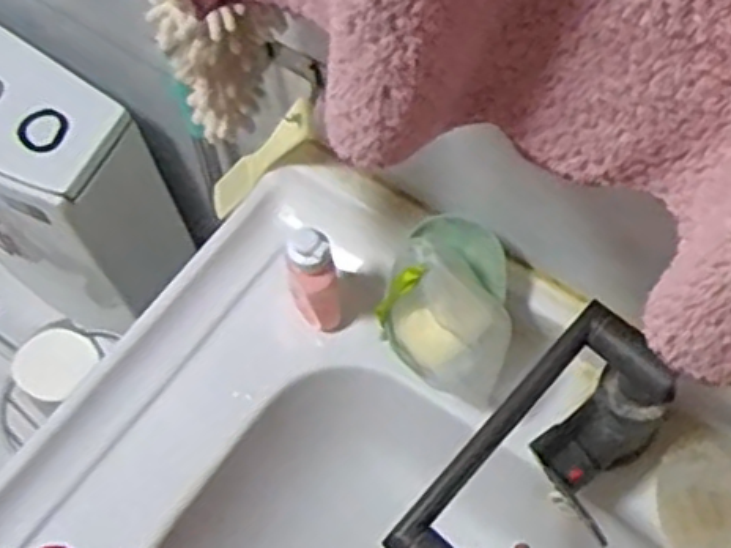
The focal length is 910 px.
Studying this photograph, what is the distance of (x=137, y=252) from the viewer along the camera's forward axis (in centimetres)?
122.4

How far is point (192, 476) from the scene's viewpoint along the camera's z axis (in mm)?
682

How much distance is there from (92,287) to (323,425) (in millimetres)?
623

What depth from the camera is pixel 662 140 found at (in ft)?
1.085

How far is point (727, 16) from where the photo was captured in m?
0.271

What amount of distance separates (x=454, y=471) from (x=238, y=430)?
0.222 m

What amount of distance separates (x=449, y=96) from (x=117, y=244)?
94.3 centimetres

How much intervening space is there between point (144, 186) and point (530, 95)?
0.890 meters

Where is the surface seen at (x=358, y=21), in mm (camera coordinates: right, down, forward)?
(-2, -84, 305)

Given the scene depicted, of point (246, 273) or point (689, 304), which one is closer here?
point (689, 304)

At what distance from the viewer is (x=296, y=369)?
2.407ft

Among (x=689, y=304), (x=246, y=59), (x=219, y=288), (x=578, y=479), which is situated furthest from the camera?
(x=219, y=288)

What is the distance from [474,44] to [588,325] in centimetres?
28.3

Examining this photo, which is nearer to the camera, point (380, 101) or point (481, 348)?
point (380, 101)

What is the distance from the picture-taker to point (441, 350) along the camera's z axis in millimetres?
664

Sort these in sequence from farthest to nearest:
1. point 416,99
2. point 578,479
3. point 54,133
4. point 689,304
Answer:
point 54,133, point 578,479, point 416,99, point 689,304

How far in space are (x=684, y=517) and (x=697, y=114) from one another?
41.5 centimetres

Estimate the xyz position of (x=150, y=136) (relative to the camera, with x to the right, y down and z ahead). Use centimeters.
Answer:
(-21.9, -14.0, 93.9)

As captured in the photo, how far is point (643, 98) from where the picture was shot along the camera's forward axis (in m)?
0.315

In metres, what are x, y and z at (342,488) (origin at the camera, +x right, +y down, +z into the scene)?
(-0.018, 0.173, 0.735)

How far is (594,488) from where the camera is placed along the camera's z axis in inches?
27.05

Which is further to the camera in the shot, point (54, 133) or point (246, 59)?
point (54, 133)

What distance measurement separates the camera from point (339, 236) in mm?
768
